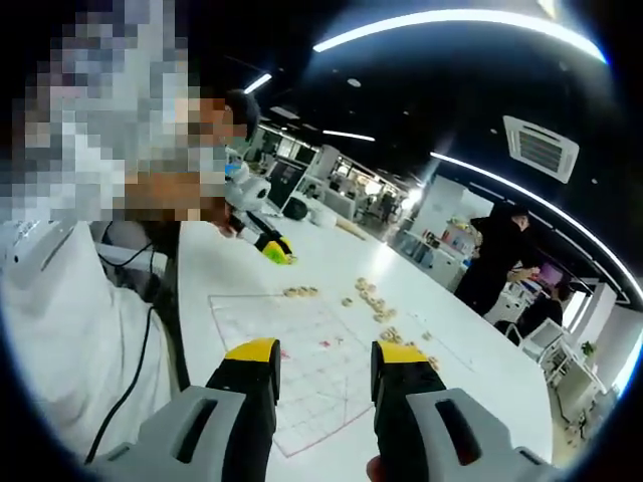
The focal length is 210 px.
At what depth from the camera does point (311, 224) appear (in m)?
1.074

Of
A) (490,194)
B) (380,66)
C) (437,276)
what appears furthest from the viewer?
(490,194)

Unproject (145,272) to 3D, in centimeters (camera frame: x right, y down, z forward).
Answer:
(-41.8, 6.9, 35.9)

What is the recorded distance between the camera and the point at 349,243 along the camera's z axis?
1.042 metres

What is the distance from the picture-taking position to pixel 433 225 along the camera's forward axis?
458.9cm

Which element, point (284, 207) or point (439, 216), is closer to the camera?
point (284, 207)

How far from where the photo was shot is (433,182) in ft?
15.750

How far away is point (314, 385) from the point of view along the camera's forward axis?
0.825ft

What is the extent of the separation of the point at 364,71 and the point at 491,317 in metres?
3.846

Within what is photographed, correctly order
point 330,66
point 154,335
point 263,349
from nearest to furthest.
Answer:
point 263,349 < point 154,335 < point 330,66

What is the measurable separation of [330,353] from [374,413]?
12.9 cm

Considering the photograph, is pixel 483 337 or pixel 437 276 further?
pixel 437 276

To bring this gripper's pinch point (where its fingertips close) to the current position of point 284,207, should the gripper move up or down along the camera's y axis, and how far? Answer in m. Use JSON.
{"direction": "up", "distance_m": 0.209}

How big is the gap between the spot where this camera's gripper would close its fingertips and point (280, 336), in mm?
229

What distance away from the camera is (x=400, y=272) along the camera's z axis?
0.945 metres

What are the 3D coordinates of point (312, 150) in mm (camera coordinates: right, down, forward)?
(-296, -2332, 4973)

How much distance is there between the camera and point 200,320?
265 mm

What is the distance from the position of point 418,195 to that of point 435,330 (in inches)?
194.23

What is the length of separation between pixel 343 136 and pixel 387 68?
3.014 meters

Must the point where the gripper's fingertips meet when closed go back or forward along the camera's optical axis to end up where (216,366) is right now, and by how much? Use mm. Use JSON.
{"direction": "forward", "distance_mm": 85}

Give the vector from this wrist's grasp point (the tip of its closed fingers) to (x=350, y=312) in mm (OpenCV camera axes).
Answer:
(48, 107, 345)

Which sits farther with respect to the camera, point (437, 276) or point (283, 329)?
point (437, 276)

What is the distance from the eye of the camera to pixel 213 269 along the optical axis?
15.56 inches

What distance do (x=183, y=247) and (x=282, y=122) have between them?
216.51 inches

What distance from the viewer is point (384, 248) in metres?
1.277

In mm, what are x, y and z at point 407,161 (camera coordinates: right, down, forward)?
(2041, -2023, 4697)
